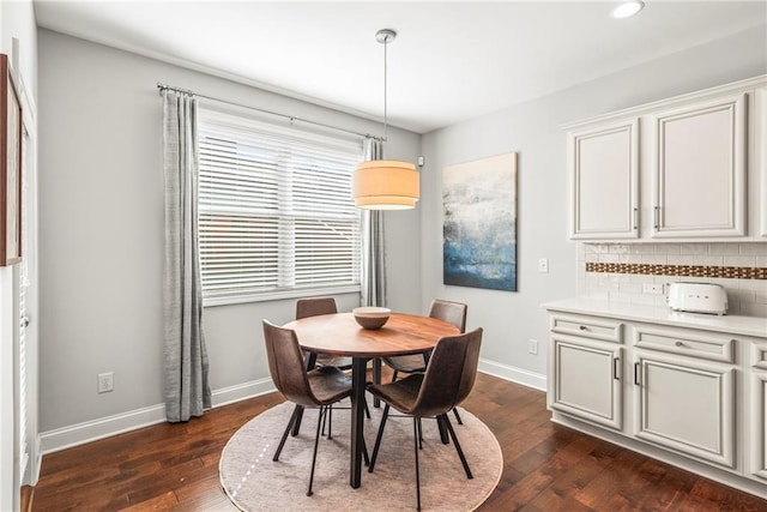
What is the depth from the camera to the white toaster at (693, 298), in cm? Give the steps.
Opposite edges: (667, 296), (728, 299)
True size parallel to the image plane ≈ 37.9 cm
Size in pixels = √((728 - 667)² + (299 - 296)²) = 61 px
Focal length ≈ 390 px
Distance from the camera = focal length · true size / size in pixels = 390 · 37.9 / 61 = 242.3 cm
